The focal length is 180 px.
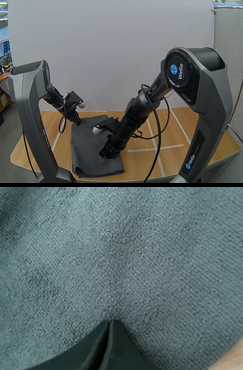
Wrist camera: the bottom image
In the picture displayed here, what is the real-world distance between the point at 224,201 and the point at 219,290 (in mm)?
51

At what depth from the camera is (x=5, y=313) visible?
0.140 meters

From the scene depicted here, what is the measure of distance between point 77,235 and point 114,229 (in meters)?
0.028

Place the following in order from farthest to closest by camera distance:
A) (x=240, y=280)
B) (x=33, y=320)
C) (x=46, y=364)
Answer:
(x=33, y=320)
(x=240, y=280)
(x=46, y=364)

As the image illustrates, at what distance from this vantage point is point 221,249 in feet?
0.329

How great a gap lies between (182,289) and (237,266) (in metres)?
0.032

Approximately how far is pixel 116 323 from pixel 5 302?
0.294ft

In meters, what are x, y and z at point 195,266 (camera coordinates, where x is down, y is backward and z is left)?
(-0.007, -0.104, -0.043)

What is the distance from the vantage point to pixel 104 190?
0.126m

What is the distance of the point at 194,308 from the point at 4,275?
0.137 m

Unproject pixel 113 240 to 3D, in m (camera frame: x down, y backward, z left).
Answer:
(-0.025, -0.118, 0.005)

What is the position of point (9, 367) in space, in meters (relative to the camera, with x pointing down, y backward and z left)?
(0.064, -0.136, 0.081)

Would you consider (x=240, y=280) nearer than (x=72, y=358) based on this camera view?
No

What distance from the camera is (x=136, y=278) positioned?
113 mm

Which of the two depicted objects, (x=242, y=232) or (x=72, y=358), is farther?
(x=242, y=232)

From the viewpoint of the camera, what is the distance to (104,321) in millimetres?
111

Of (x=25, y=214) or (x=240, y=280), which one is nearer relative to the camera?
(x=240, y=280)

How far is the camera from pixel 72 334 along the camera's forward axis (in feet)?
0.396

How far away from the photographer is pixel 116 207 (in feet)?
0.393

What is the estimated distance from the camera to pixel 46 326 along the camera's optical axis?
5.02 inches

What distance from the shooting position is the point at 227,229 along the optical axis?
10.0 cm

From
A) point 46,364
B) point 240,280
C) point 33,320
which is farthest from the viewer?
point 33,320
